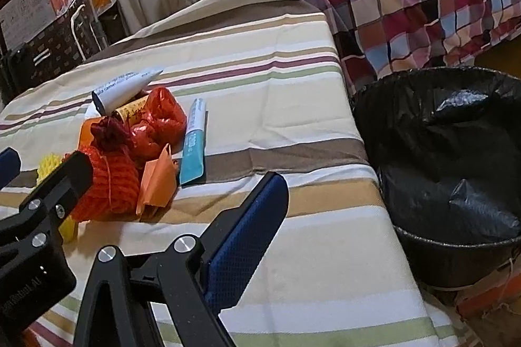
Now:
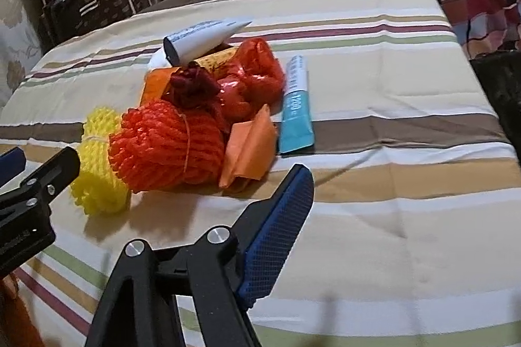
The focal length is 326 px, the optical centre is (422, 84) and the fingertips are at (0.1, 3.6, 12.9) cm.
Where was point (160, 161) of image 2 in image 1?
[91, 195]
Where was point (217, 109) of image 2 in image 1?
[125, 151]
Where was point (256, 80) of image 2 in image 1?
[161, 124]
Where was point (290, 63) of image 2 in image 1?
[192, 106]
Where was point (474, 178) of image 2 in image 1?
[328, 198]
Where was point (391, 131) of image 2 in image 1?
[264, 160]
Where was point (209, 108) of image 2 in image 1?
[121, 150]
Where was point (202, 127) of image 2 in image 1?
[119, 166]
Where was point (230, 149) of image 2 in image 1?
[143, 182]
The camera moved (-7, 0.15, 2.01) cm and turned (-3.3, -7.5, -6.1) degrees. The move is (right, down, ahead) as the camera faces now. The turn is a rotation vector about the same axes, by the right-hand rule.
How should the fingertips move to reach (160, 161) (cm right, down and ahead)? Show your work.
Match in image 1: (91, 195)
Lens distortion: too large to triangulate
Depth by eye: about 13.2 cm
Right of the camera: about -14.5 cm
Down from the camera: about 4.2 cm
Offset = (right, down, depth) - fingertips = (-14.5, 4.2, 13.2) - (0.1, 3.6, 12.9) = (-14.6, 0.6, 0.3) cm
Would closing now pinch that exact spot? no
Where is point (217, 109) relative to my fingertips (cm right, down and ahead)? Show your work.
Match in image 1: (125, 151)
Lens distortion: too large to triangulate
Depth by eye: about 17.4 cm
Right of the camera: about -12.8 cm
Down from the camera: about 1.6 cm
Offset = (right, down, depth) - fingertips = (-12.8, 1.6, 17.4) - (0.1, 3.6, 12.9) = (-12.9, -2.0, 4.5) cm
Would closing now pinch that exact spot? no
